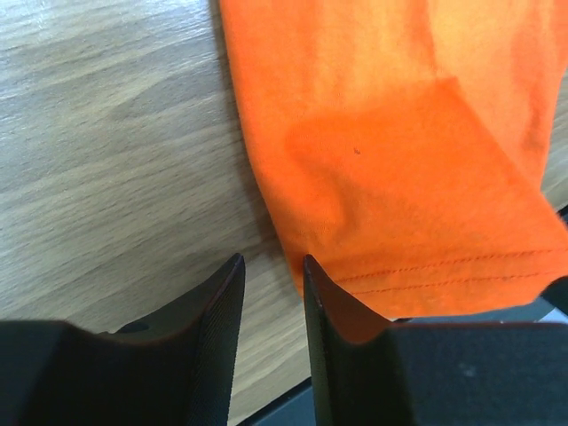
Tell me the gap between the fingertips and the pinched orange cloth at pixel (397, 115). -> Approx. 8.5 centimetres.
